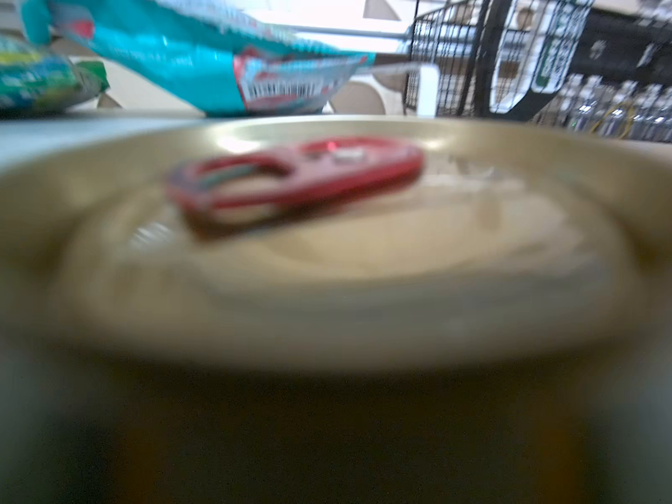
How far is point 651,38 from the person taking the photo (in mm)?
233

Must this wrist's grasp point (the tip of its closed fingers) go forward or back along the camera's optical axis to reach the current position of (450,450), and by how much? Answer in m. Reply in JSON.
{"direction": "back", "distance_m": 0.060}

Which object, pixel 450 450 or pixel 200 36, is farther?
pixel 200 36

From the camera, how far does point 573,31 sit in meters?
0.23

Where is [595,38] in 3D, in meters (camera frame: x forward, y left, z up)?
(0.231, -0.228, 0.175)

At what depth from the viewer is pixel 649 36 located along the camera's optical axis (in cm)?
23.2

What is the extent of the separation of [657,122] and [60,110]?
0.47m

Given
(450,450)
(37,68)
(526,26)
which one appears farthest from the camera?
(526,26)

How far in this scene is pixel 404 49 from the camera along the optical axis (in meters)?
0.34

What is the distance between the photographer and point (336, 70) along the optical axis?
0.14 metres

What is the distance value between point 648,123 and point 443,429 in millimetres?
410

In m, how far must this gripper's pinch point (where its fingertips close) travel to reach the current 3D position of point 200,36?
0.15

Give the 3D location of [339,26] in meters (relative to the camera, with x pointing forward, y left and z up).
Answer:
(0.326, -0.006, 0.245)

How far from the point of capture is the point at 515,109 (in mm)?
256

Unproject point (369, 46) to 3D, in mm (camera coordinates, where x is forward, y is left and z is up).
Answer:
(335, -41, 231)

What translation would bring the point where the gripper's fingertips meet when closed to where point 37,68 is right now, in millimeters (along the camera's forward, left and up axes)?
(14, 112, 112)

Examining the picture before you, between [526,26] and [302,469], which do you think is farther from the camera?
[526,26]

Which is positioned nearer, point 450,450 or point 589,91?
point 450,450

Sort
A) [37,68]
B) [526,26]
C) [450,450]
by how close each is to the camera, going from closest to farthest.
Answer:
1. [450,450]
2. [37,68]
3. [526,26]

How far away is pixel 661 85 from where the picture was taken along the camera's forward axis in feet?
0.83

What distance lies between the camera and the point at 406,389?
0.04 metres

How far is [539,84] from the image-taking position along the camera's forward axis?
9.68 inches

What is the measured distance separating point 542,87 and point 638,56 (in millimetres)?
91

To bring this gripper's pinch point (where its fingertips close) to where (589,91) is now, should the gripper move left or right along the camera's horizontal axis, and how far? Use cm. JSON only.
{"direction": "right", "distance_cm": 23.7}

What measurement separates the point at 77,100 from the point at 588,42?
1.190ft

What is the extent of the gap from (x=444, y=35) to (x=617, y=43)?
0.16 meters
